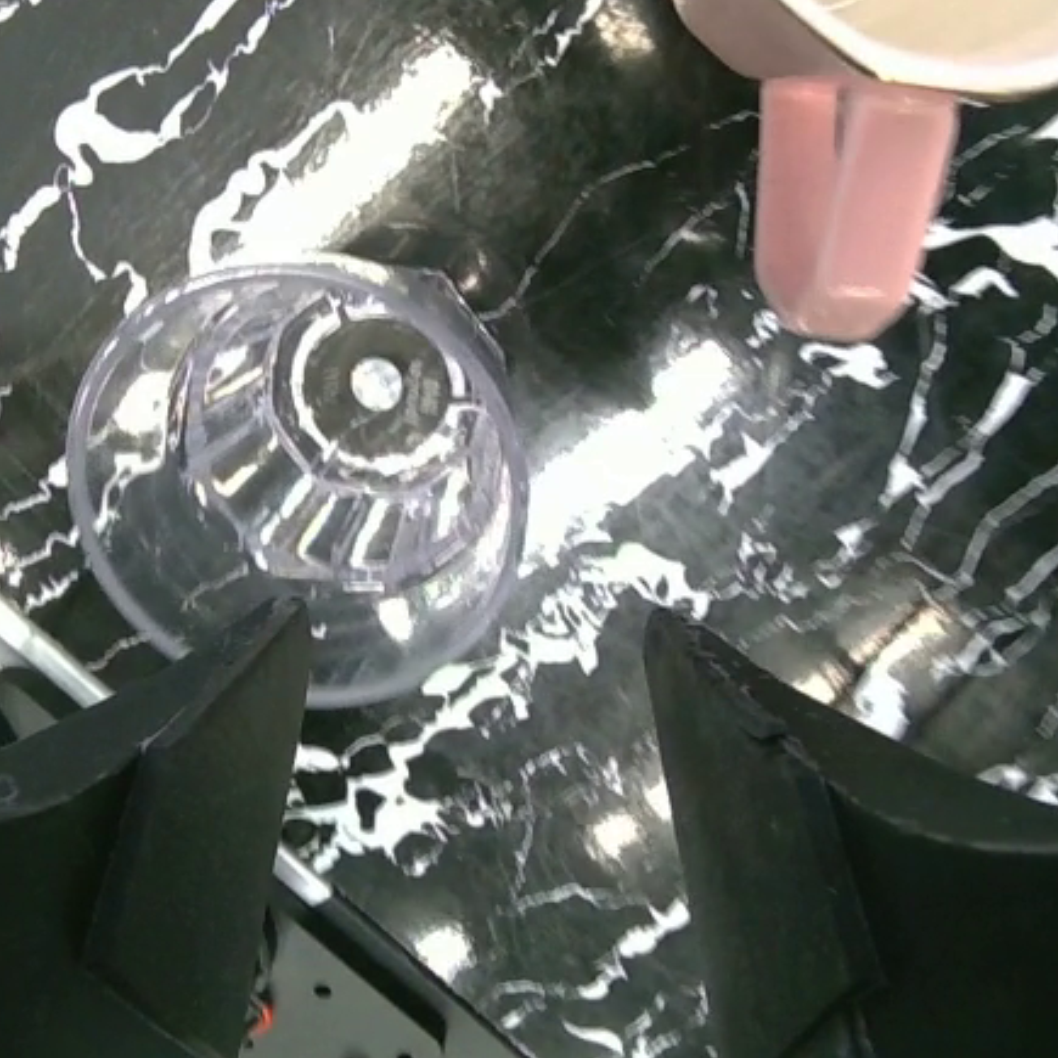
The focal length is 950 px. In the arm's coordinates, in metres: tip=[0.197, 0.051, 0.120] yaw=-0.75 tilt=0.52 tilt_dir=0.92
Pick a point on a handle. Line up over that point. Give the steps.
Handle: at (857, 152)
Spot straight below the gripper: (507, 441)
Error right in the picture ≈ 0.052 m
Error up in the picture ≈ 0.072 m
Picture right, in the arm's axes = (cos(yaw), sin(yaw)) = (cos(-0.75), sin(-0.75)) = (0.732, -0.682)
Picture up, in the arm's axes = (-sin(yaw), cos(yaw)) = (0.682, 0.732)
Move = error right × picture right + error up × picture up = 0.052 × (0.732, -0.682) + 0.072 × (0.682, 0.732) = (0.087, 0.017) m
Target = tip + move = (0.197, 0.051) + (0.087, 0.017) = (0.284, 0.068) m
Distance to move = √(0.087² + 0.017²) = 0.089 m
Already lined up (within 0.02 m)? 0.089 ≥ 0.02, so no
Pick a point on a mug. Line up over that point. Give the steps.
Mug: at (840, 64)
Spot straight below the gripper: (507, 441)
Error right in the picture ≈ 0.046 m
Error up in the picture ≈ 0.083 m
Picture right, in the arm's axes = (cos(yaw), sin(yaw)) = (cos(-0.75), sin(-0.75)) = (0.732, -0.682)
Picture up, in the arm's axes = (-sin(yaw), cos(yaw)) = (0.682, 0.732)
Move = error right × picture right + error up × picture up = 0.046 × (0.732, -0.682) + 0.083 × (0.682, 0.732) = (0.090, 0.029) m
Target = tip + move = (0.197, 0.051) + (0.090, 0.029) = (0.287, 0.080) m
Distance to move = √(0.090² + 0.029²) = 0.095 m
Already lined up (within 0.02 m)? 0.095 ≥ 0.02, so no
